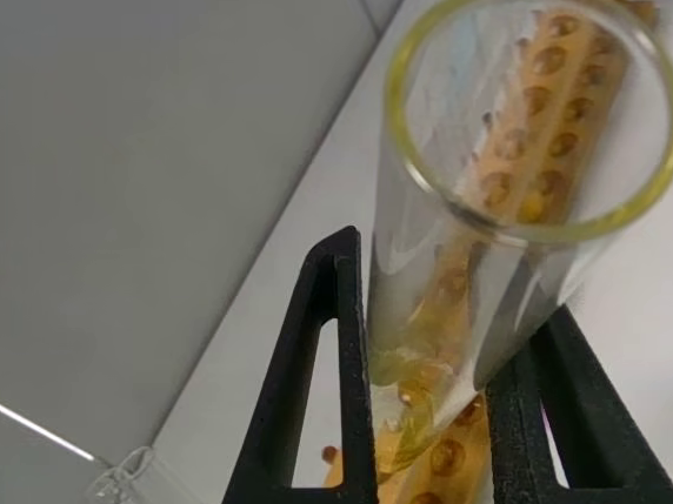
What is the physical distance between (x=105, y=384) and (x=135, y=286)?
0.06m

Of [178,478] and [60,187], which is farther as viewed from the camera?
[178,478]

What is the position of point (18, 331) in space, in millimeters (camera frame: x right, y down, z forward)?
(-171, 43, 409)

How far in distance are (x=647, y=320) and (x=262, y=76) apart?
299 millimetres

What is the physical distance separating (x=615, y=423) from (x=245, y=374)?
42.4 centimetres

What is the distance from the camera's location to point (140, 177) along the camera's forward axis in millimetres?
460

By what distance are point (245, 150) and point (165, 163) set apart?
7.2 cm

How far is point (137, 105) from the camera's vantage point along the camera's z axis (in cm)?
45.0

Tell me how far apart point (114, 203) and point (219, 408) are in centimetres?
14.7

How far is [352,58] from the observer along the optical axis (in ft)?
2.01

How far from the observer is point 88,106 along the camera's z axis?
1.389ft

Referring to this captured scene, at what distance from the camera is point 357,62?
621 mm

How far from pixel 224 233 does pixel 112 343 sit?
4.34 inches

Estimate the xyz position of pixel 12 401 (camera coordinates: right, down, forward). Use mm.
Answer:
(-176, 81, 412)

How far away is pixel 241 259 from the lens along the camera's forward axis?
543 millimetres

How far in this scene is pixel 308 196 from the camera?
56.7 cm

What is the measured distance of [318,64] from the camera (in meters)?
0.58

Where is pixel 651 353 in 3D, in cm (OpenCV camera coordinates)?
(16.3, 5.2, 38.7)

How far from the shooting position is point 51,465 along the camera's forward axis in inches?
17.24
